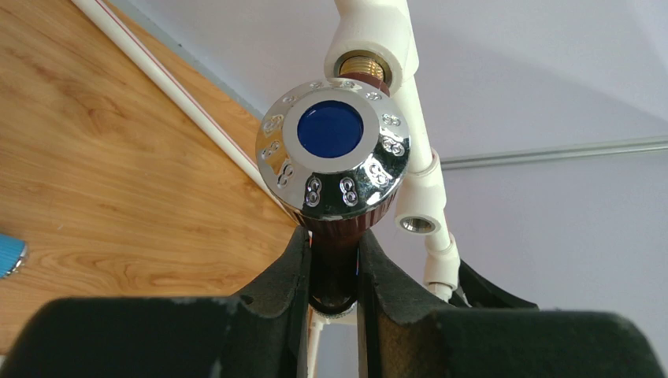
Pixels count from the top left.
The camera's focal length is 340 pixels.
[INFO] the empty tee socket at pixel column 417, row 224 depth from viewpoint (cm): 28
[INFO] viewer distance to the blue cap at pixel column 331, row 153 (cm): 9
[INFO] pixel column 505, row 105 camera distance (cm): 70
